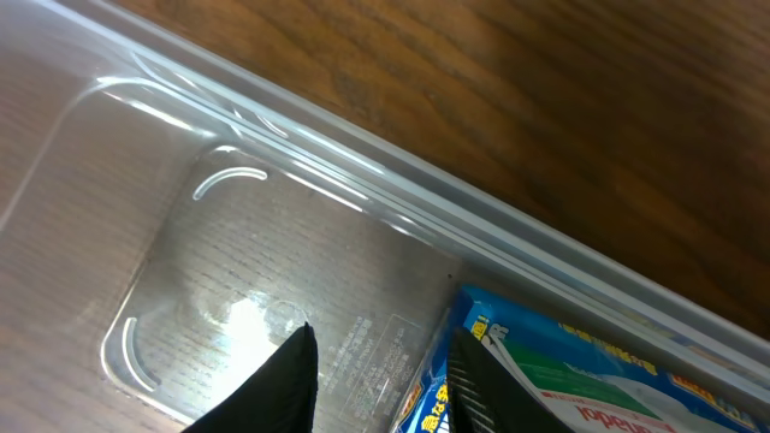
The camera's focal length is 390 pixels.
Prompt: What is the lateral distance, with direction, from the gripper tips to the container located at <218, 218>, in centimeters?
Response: 7 to the left

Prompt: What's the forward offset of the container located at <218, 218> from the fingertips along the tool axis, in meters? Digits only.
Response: 0.07

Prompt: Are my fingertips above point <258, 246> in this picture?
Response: no

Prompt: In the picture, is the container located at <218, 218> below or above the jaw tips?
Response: above

